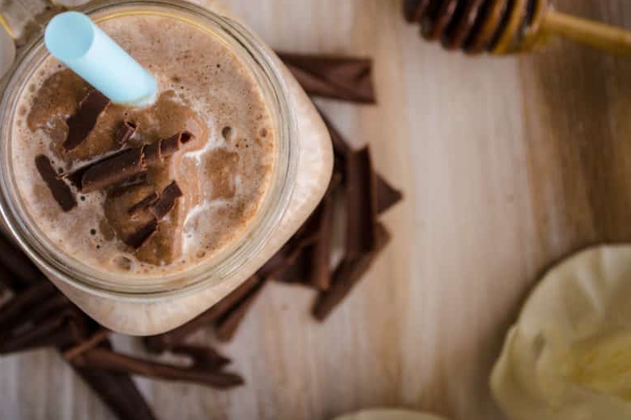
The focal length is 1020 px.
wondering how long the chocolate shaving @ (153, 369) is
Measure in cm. 5 cm.
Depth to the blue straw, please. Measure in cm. 21 cm.
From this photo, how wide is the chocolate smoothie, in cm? 6 cm.
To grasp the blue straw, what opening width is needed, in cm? 1 cm.
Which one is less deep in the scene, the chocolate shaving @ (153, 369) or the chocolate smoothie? The chocolate smoothie.
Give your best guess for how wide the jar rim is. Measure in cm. 8 cm.
